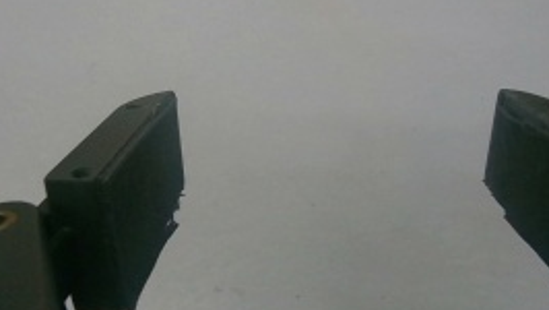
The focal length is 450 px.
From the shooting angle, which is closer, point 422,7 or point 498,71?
point 498,71

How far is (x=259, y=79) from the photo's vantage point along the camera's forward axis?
0.22m

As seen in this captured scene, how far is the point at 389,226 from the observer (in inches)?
6.66

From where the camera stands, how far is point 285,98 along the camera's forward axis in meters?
0.21

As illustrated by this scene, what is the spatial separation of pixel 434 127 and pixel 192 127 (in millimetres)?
110

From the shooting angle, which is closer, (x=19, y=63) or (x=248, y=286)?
(x=248, y=286)

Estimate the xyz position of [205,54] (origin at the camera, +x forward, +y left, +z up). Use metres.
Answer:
(0.242, 0.037, 0.054)

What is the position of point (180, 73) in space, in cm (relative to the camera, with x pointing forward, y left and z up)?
(23.5, 4.9, 4.3)

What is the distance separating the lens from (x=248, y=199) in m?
0.18

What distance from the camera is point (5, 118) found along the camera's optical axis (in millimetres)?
232

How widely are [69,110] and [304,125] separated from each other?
4.71 inches

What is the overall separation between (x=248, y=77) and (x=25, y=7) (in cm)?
17.0

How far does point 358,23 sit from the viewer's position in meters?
0.24

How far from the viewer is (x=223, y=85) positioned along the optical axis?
22.5 cm

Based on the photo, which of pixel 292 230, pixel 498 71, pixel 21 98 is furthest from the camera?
pixel 21 98

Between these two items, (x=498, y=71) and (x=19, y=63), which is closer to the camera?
(x=498, y=71)

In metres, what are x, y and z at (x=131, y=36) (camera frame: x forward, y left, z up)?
(0.260, 0.082, 0.069)

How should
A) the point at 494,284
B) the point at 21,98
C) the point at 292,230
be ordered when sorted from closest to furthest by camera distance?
1. the point at 494,284
2. the point at 292,230
3. the point at 21,98

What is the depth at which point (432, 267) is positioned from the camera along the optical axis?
15.8cm

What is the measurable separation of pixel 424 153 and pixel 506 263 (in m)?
0.05

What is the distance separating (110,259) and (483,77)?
0.616 feet

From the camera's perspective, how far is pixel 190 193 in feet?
0.62

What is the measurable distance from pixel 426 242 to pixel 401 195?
21 mm
